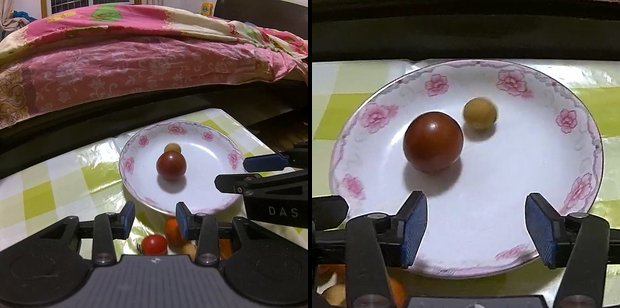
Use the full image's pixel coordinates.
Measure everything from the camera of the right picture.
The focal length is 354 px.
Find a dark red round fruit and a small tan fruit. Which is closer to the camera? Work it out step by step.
Dark red round fruit: at (433, 142), depth ~ 22.2 cm
Small tan fruit: at (479, 111), depth ~ 26.1 cm
Comparison: 22.2 < 26.1
Closer: dark red round fruit
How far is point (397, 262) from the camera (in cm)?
9.5
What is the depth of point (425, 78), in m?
0.29
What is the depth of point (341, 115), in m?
0.31
